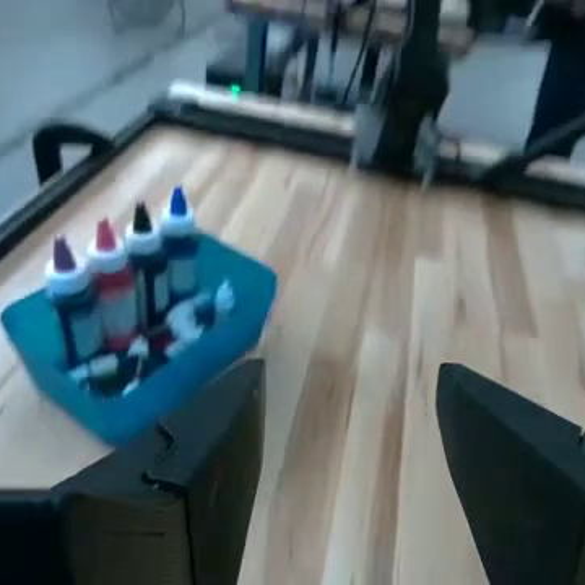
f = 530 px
the blue-tipped bottle near column 177, row 228 ahead of fingertips along the tool axis - 13.5 in.
lateral correction for the blue-tipped bottle near column 177, row 228 - Left.
